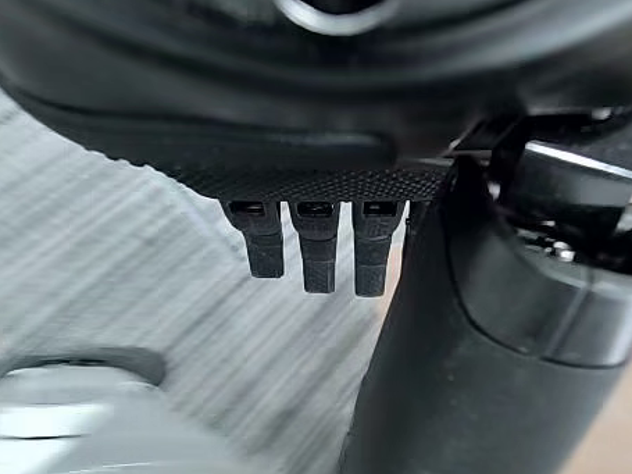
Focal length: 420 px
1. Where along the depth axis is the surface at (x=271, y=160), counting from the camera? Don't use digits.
Seven centimetres.
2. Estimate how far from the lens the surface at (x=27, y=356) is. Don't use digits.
Fifty-five centimetres.
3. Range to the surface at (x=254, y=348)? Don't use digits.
Sixty-seven centimetres.
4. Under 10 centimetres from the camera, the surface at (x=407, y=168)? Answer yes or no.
Yes.
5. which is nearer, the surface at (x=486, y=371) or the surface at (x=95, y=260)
The surface at (x=486, y=371).
